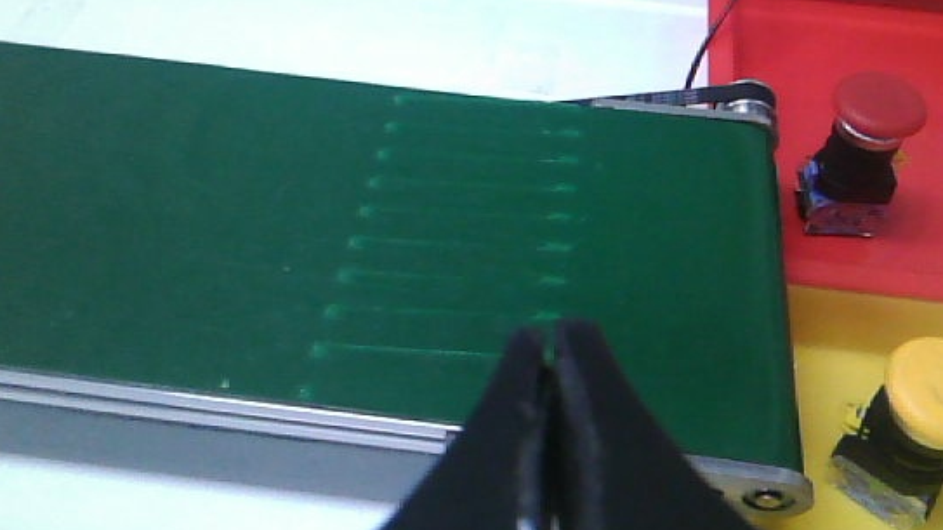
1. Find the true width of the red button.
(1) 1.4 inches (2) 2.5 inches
(1) 1.4 inches
